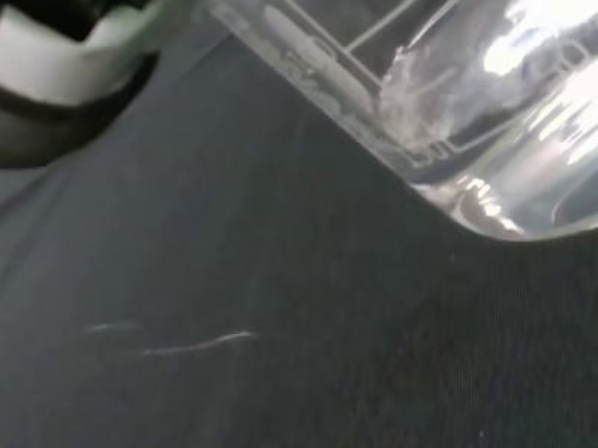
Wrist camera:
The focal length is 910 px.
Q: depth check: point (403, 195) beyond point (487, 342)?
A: yep
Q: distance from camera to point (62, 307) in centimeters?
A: around 39.2 centimeters
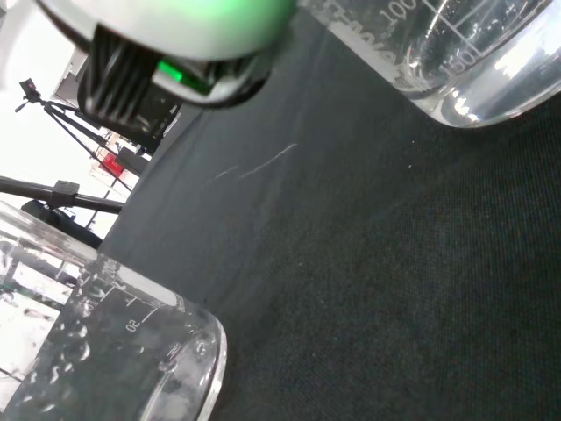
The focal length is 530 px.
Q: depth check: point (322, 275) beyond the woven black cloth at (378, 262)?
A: yep
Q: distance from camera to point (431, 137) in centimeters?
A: around 14.8 centimeters
